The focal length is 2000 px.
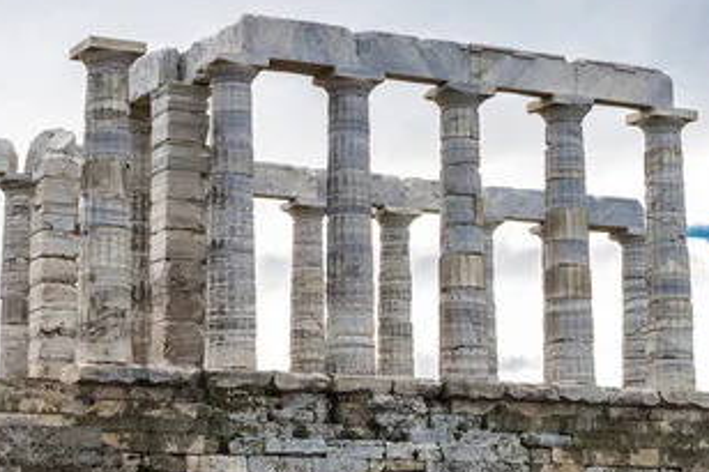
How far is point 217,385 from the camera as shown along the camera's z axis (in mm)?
32385

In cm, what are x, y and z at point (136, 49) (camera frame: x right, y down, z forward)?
(-386, -332, 3570)

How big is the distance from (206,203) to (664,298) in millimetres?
9482

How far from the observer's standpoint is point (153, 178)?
3690 centimetres

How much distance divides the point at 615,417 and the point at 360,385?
5061 mm

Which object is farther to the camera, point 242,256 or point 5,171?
point 5,171

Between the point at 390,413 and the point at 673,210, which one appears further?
the point at 673,210

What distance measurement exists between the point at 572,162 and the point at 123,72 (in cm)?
905

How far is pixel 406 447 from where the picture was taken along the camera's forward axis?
109 ft

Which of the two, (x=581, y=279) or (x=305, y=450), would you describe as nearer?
(x=305, y=450)

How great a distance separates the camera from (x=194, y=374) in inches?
1268

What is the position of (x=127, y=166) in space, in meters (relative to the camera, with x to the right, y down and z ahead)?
(-4.00, -1.22, 35.54)

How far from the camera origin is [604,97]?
3888 cm

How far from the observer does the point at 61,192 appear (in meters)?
41.4

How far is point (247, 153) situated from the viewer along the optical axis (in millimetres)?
35281

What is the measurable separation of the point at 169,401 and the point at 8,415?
8.36 ft

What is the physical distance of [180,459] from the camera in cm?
3141

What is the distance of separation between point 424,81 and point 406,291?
9677 millimetres

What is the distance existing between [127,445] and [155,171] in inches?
285

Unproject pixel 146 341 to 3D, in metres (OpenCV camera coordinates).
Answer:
(-3.88, 1.98, 37.68)

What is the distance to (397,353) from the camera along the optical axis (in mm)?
44568
